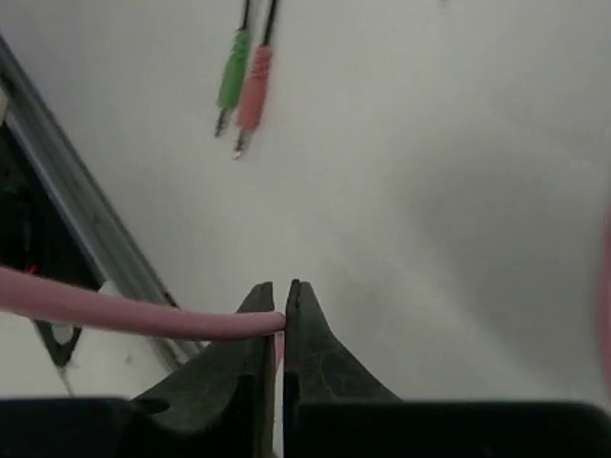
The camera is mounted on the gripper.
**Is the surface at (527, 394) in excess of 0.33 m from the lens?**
No.

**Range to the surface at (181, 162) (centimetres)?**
It's 28 cm away.

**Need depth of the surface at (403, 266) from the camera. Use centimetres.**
The camera is 19 cm from the surface at (403, 266).

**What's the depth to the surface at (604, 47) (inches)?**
6 in from the camera.

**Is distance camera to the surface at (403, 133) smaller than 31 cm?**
Yes.

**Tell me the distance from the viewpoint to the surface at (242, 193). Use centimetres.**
25 cm or so.

